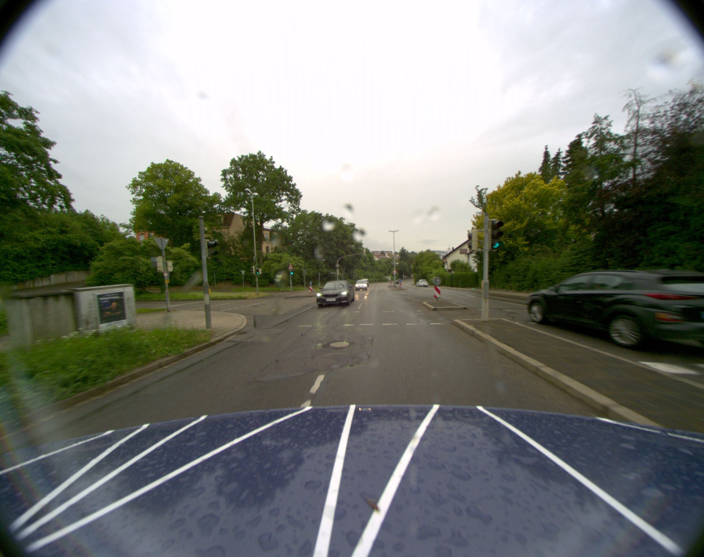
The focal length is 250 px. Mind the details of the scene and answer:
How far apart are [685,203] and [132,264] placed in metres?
35.9

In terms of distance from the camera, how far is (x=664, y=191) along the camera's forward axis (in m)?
10.5

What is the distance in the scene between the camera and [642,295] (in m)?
4.99

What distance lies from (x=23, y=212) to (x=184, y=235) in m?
25.1

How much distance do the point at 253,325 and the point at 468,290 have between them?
1014 inches

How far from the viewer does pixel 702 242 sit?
992cm

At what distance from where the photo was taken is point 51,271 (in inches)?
1246

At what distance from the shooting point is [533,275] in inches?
770

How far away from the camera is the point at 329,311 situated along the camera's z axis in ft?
42.7

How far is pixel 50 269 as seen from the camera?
3156 cm

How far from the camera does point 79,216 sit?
131 ft

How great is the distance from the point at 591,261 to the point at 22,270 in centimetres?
5426

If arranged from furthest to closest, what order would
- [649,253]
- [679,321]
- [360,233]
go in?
[360,233]
[649,253]
[679,321]

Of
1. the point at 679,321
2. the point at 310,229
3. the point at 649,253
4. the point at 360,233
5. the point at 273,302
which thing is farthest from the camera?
the point at 360,233

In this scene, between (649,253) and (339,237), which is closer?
(649,253)

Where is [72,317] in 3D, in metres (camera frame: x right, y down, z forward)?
(-5.71, 0.73, 5.03)

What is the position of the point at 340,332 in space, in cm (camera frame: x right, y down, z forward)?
(-41, 160, 768)

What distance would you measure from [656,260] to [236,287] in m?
43.9

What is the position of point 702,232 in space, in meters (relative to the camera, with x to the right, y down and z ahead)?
(13.44, -1.88, 9.51)

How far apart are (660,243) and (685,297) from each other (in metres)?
10.8

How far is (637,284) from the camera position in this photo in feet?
15.7

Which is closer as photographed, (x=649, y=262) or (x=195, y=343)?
(x=195, y=343)
